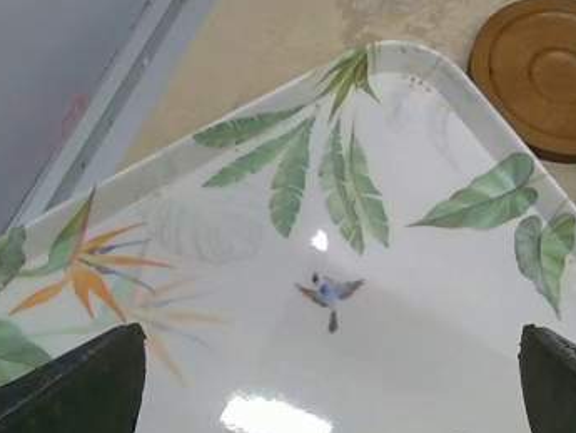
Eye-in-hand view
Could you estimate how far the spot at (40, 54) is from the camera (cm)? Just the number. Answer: 37.3
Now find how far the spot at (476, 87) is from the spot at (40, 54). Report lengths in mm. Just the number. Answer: 241
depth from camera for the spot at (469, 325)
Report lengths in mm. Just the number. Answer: 315
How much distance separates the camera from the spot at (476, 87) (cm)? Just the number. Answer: 36.2
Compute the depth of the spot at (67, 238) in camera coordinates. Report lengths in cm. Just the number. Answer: 34.4
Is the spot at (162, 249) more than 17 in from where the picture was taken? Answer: no
